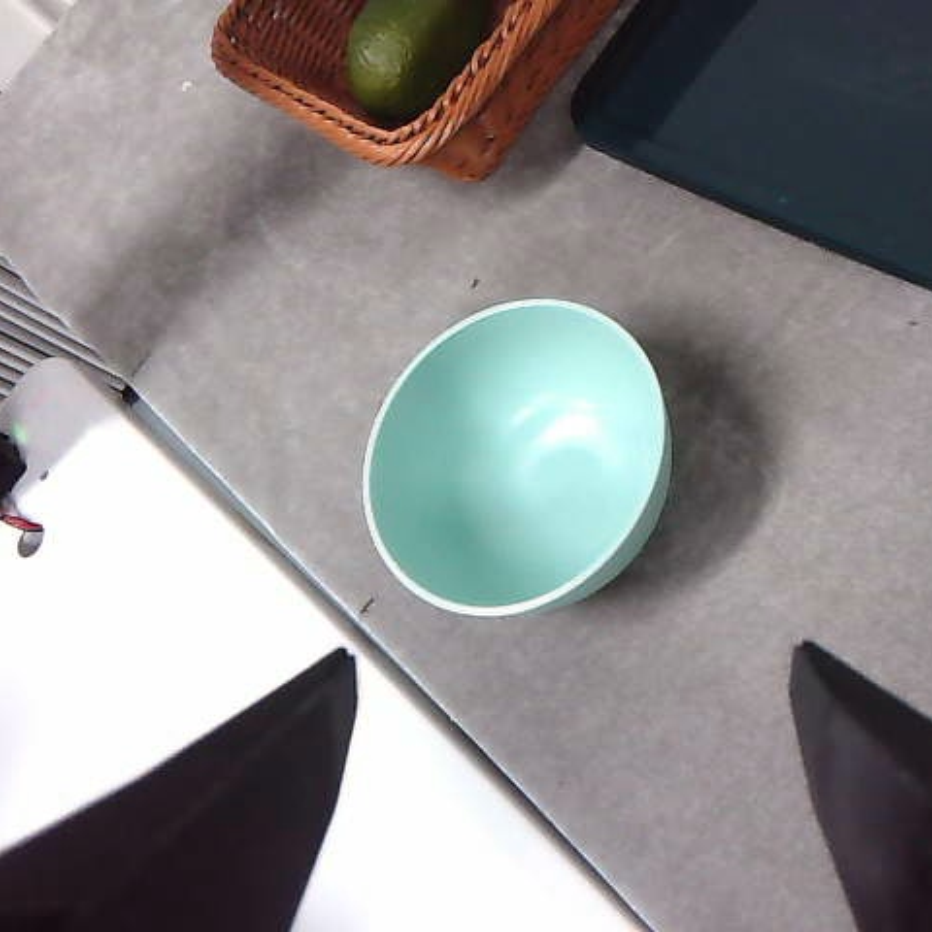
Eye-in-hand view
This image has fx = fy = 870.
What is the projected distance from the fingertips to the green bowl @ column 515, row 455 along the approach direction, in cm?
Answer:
~23.9 centimeters
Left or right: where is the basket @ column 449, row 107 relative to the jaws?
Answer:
Left
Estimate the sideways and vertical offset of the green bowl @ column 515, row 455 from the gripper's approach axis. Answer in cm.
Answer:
Left: 2.4 centimeters; down: 5.7 centimeters
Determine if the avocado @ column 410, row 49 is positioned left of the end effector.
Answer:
Yes
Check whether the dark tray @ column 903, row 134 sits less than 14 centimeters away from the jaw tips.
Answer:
No
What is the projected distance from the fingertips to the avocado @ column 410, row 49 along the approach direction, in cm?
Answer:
~35.9 centimeters
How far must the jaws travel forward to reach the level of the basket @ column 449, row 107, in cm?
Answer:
~29.7 centimeters
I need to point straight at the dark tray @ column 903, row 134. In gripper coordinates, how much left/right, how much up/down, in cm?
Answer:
Right: 13.2 centimeters; up: 6.7 centimeters
